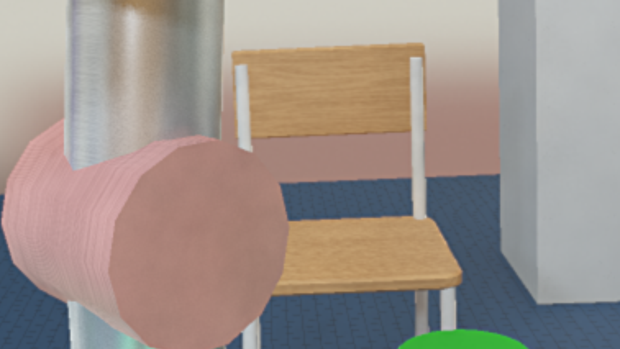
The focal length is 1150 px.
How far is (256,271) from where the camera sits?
0.60 m

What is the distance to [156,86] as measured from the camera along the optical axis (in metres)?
0.56

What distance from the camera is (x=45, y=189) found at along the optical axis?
594 mm

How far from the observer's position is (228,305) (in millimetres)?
589

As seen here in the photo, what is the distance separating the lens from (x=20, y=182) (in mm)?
614
